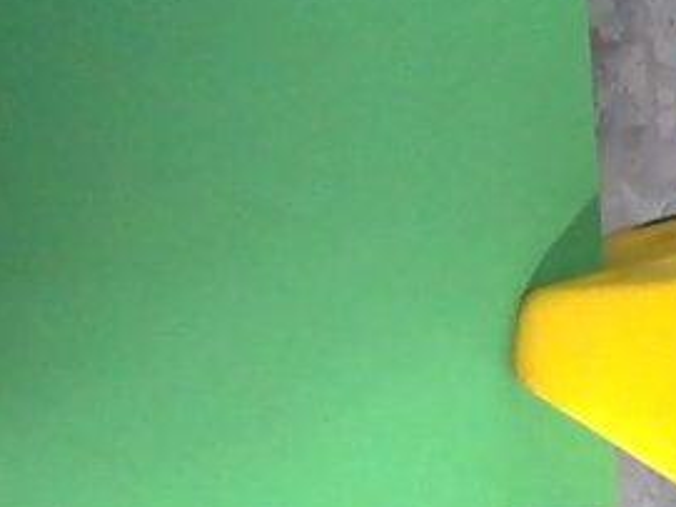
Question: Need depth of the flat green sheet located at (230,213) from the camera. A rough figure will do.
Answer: Depth: 13 centimeters.

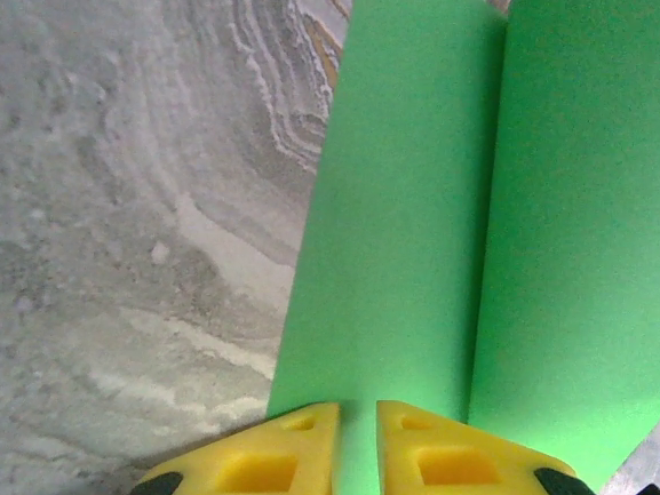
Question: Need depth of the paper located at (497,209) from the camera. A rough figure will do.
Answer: Depth: 10 centimeters.

